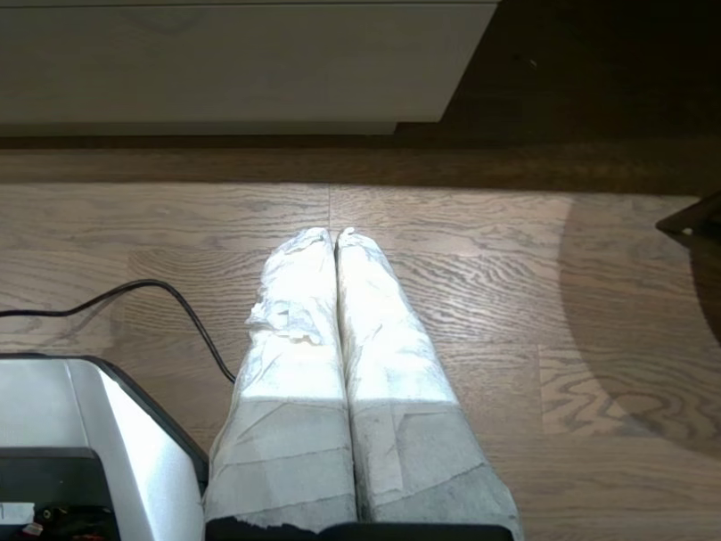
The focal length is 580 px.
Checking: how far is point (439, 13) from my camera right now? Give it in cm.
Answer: 59.3 cm
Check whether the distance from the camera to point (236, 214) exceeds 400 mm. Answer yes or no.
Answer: yes
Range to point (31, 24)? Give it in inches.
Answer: 22.1 in
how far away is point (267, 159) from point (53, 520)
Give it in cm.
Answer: 57.2 cm
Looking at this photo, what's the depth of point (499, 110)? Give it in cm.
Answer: 93.7 cm
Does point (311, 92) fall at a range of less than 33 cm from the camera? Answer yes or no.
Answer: no
